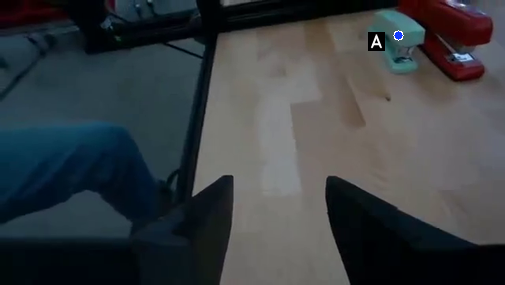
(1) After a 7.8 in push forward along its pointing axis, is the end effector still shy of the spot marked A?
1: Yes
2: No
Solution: 1
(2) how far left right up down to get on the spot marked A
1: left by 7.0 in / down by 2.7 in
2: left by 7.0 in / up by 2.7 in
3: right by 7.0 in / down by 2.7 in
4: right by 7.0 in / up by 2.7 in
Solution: 4
